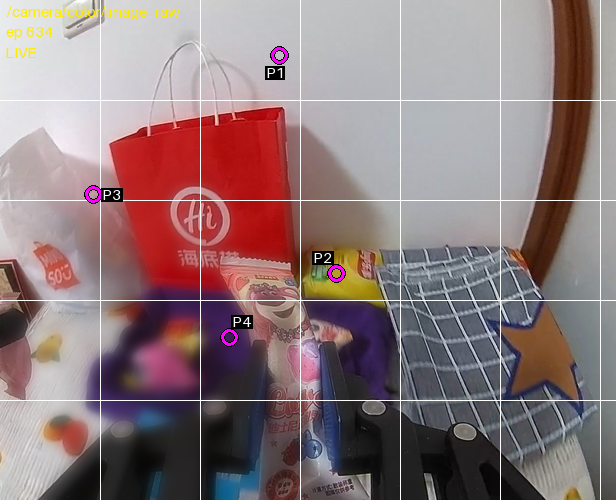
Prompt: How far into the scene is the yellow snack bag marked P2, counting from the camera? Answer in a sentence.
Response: From the lens, the yellow snack bag marked P2 is about 43.6 cm away.

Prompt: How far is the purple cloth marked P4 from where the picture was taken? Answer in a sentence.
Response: In this image, the depth of the purple cloth marked P4 is roughly 38.5 cm.

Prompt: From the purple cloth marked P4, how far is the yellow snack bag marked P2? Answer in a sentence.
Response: The 3D distance between the purple cloth marked P4 and the yellow snack bag marked P2 comes to 17.7 cm.

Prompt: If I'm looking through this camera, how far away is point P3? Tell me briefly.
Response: Point P3 appears at a camera distance of 37.4 cm.

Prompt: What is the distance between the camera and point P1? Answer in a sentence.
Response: By my estimate, point P1 is 35.4 cm from the camera.

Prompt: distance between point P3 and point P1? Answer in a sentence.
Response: The direct distance between point P3 and point P1 works out to 34.4 cm.

